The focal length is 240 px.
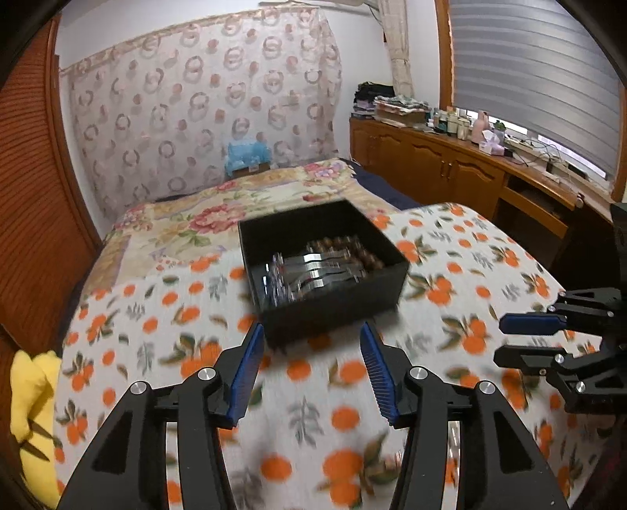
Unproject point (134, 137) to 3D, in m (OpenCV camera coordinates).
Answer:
(-1.403, -1.012, 1.294)

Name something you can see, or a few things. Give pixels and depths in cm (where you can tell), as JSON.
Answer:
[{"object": "wooden cabinet run", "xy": [451, 165], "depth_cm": 118.9}, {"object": "yellow plush toy", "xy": [31, 412]}, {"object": "orange-print cloth", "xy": [451, 251], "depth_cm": 28.6}, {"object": "brown bead string", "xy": [353, 251]}, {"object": "floral bedspread", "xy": [220, 212], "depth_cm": 103.3}, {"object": "black open box", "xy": [333, 310], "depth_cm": 18.7}]

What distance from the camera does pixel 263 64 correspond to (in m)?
1.383

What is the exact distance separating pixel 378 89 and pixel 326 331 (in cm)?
218.4

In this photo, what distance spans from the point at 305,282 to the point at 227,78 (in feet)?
6.486

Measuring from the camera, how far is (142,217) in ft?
3.301

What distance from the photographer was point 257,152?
1779mm

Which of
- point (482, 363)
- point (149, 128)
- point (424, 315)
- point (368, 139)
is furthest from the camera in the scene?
point (368, 139)

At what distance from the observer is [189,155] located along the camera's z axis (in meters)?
1.607

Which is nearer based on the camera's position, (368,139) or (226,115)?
(226,115)

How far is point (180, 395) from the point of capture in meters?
0.063

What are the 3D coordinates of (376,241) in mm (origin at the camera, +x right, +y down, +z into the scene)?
(62, -25, 231)

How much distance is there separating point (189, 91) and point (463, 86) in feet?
6.873

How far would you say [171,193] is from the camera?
1.716 m

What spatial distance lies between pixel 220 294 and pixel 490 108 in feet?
6.432

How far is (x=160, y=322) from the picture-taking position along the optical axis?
0.216m

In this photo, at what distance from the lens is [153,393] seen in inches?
2.53

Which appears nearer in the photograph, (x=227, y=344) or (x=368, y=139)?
(x=227, y=344)
